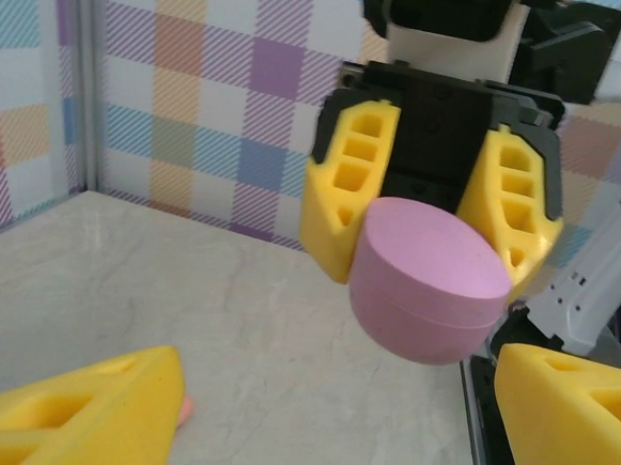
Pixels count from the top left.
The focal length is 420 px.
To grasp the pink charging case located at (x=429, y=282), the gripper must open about 3.7 centimeters.
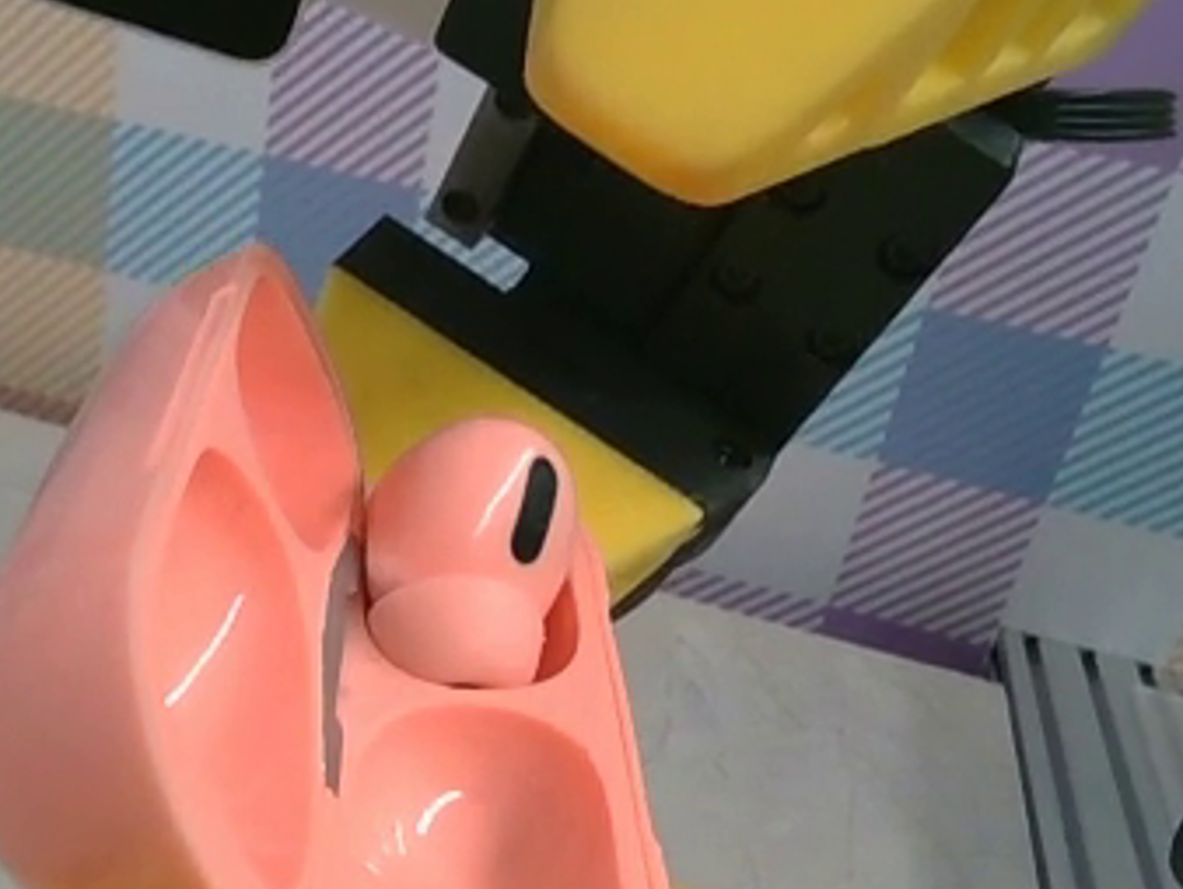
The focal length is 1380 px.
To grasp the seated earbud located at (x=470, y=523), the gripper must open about 1.5 centimeters.
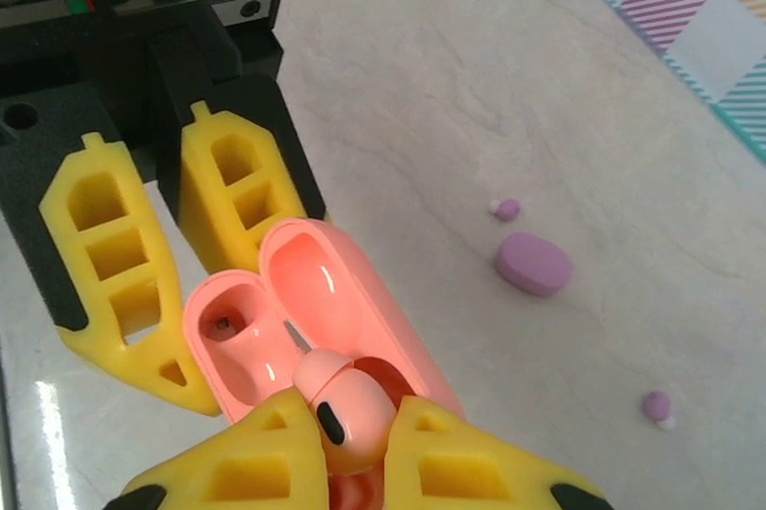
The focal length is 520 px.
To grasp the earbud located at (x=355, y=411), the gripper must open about 1.2 centimeters.
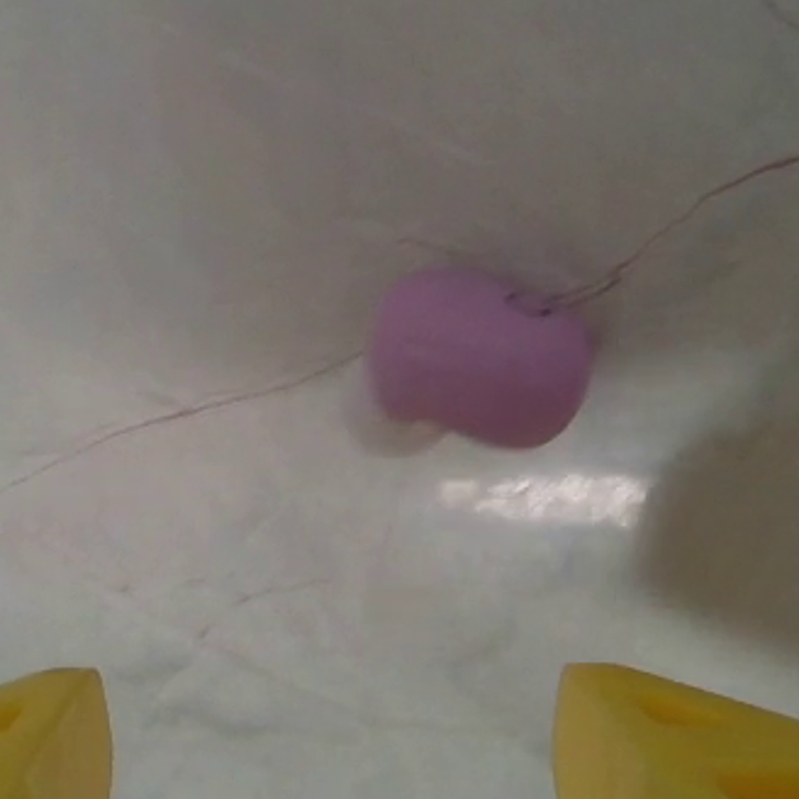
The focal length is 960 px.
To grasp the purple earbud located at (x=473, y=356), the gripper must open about 2.1 centimeters.
